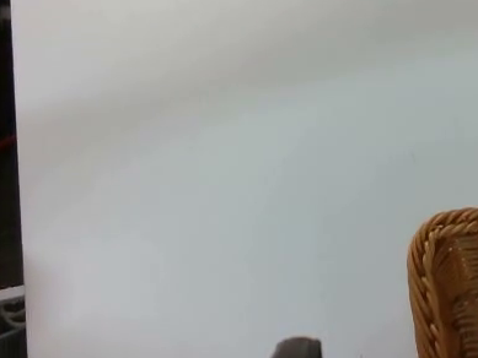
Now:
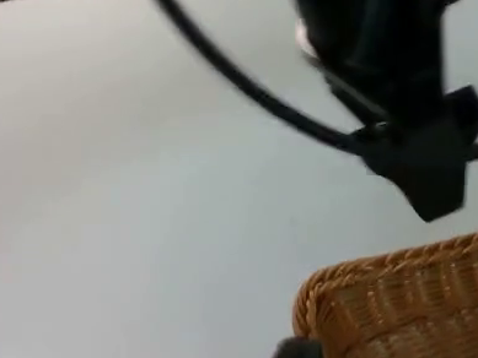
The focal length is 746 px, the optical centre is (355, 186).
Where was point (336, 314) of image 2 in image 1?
[451, 260]
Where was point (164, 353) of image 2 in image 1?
[268, 270]
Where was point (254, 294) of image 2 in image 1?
[366, 227]
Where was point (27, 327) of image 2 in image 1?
[139, 222]
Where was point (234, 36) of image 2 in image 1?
out of view
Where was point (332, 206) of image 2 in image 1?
[457, 148]
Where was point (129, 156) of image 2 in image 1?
[256, 66]
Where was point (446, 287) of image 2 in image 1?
out of view
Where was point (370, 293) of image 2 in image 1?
out of view
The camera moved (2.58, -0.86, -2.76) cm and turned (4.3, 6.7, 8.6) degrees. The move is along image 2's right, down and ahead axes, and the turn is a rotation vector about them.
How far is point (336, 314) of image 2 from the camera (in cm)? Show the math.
Match in image 1: (451, 260)
Lens distortion: small
Corrected for the turn = (451, 260) rotated by (-4.3, -6.7, -8.6) degrees = (378, 307)
Disparity in x = 378 - 336 = 42 px
Pixels from centre = 378 - 355 = 23 px
Depth = (focal length * move right - pixels from centre * move ahead) / disparity = (746 * 2.58 - 23 * (-2.76)) / 42 = (1924.68 - (-63.48)) / 42 = 1988.16 / 42 = 47.3 cm
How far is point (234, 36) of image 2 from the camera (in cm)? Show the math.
Match in image 1: out of view, so can't triangulate
Depth ≈ 65.4 cm
